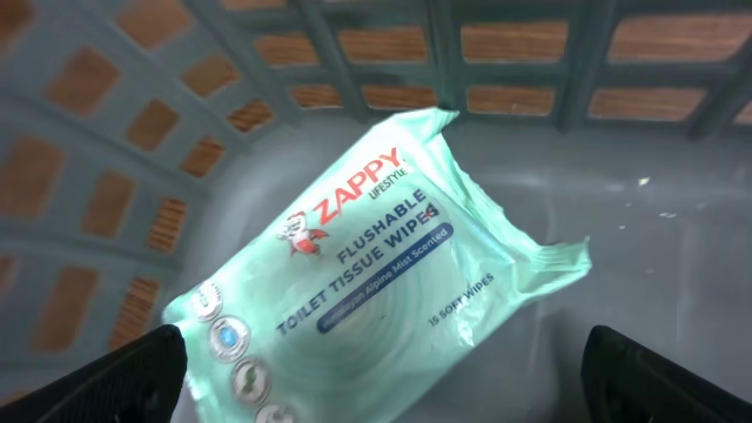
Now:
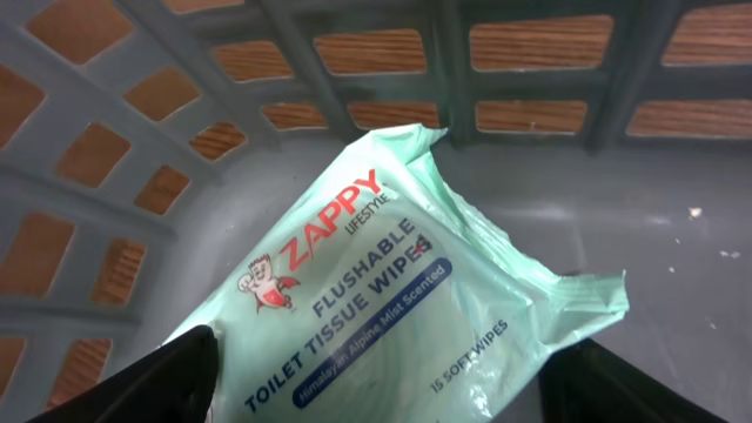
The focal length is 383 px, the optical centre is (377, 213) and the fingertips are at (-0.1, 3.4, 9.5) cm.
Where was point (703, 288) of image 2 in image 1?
[648, 242]
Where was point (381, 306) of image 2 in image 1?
[393, 257]
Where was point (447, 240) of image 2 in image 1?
[451, 209]
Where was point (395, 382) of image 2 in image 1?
[401, 316]
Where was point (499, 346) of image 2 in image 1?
[485, 293]
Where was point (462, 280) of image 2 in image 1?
[460, 241]
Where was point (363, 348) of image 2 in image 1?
[376, 289]
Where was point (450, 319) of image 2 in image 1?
[448, 270]
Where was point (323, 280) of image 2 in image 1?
[348, 234]
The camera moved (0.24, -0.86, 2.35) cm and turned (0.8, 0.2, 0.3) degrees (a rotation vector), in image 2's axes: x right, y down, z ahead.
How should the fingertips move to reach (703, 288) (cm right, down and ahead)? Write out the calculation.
In image 1: (648, 242)
Lens distortion: small
With the camera's turn undone = (648, 242) rotated by (-0.8, -0.2, -0.3) degrees = (646, 246)
Parallax in x = 646 - 703 = -57 px
Pixels from centre = 646 - 377 = 269 px
Depth = (focal length * move right - pixels from centre * move ahead) / parallax = (383 * 0.24 - 269 * 2.35) / (-57) = (91.92 - 632.15) / (-57) = -540.23 / (-57) = 9.5 cm
Right of the camera = (x - centre x) * depth / focal length = (703 - 377) * 9.5 / 383 = 8.1 cm
Down from the camera = (y - centre y) * depth / focal length = (288 - 213) * 9.5 / 383 = 1.9 cm
Offset = (right, down, depth) - fingertips = (8.1, 1.9, 9.5) - (-0.1, 3.4, 9.5) = (8.2, -1.5, 0.0) cm
Would closing now pinch that exact spot? no
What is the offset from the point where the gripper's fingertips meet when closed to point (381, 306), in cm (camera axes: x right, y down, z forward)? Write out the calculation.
In image 1: (393, 257)
Lens distortion: small
With the camera's turn undone = (393, 257) rotated by (-0.8, -0.2, -0.3) degrees = (392, 262)
Parallax in y = 262 - 306 = -44 px
Pixels from centre = 262 - 213 = 49 px
Depth = (focal length * move down - pixels from centre * move ahead) / parallax = (383 * (-0.86) - 49 * 2.35) / (-44) = (-329.38 - 115.15) / (-44) = -444.53 / (-44) = 10.1 cm
Right of the camera = (x - centre x) * depth / focal length = (381 - 377) * 10.1 / 383 = 0.1 cm
Down from the camera = (y - centre y) * depth / focal length = (306 - 213) * 10.1 / 383 = 2.5 cm
Offset = (right, down, depth) - fingertips = (0.1, 2.5, 10.1) - (-0.1, 3.4, 9.5) = (0.2, -0.9, 0.6) cm
Would closing now pinch that exact spot? maybe
